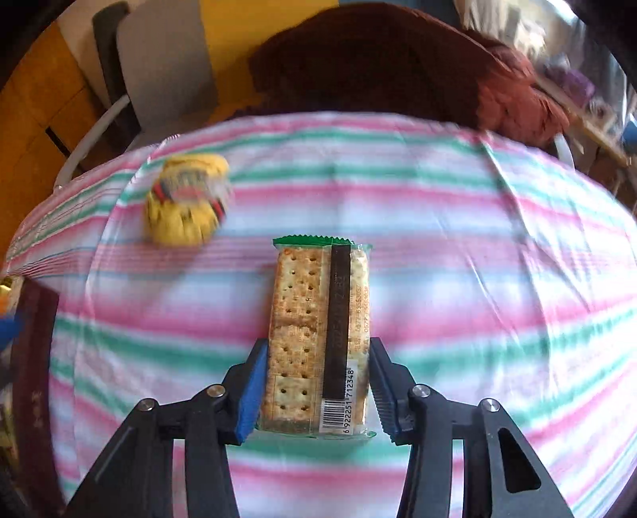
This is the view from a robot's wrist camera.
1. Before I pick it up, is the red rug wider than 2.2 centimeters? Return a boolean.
Not in view
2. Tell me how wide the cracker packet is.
4.8 centimeters
